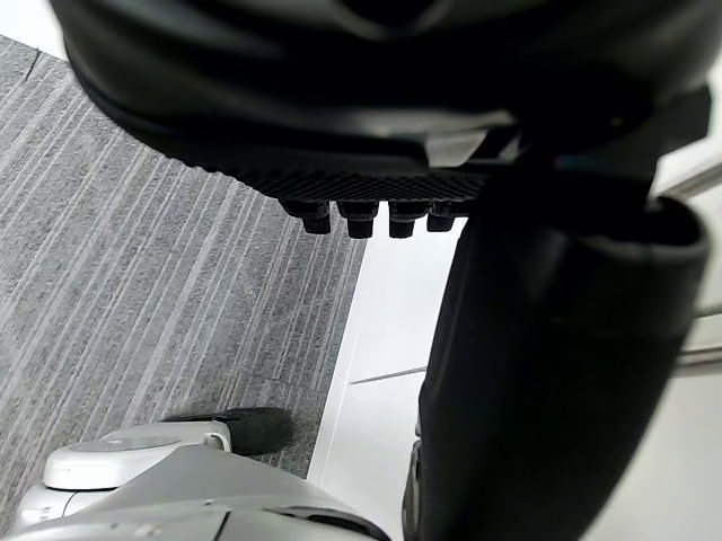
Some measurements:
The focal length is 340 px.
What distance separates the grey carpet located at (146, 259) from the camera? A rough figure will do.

~0.57 m.

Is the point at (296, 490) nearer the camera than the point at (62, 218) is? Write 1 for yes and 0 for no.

1

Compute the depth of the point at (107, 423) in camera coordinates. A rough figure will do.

~0.49 m.

